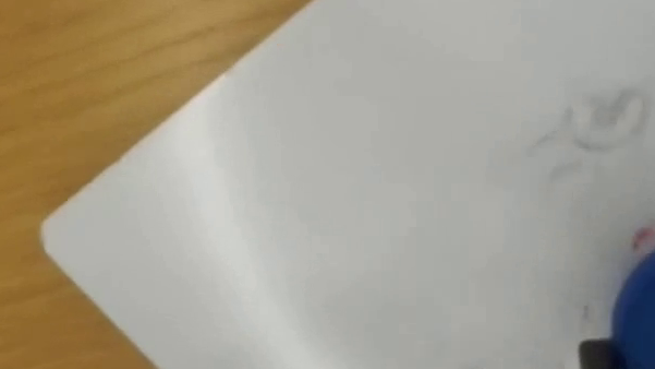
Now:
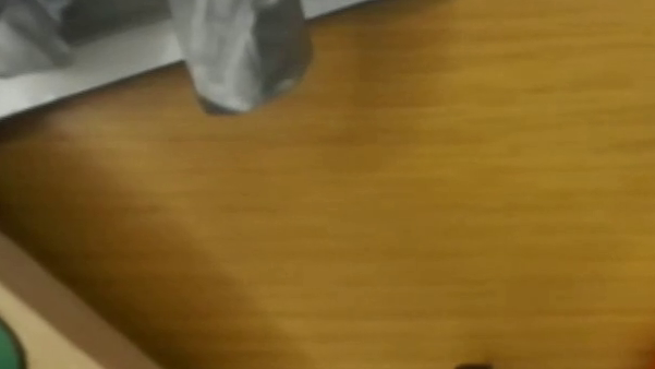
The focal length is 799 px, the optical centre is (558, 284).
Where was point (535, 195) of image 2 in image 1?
out of view
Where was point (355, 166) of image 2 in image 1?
out of view
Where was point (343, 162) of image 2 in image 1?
out of view
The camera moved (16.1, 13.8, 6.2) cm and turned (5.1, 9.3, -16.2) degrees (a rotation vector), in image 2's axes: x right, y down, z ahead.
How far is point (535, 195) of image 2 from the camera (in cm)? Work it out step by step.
Match in image 1: out of view, so can't triangulate
Estimated depth: about 15.5 cm
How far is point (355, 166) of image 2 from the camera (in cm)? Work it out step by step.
Match in image 1: out of view, so can't triangulate
Estimated depth: about 15.3 cm
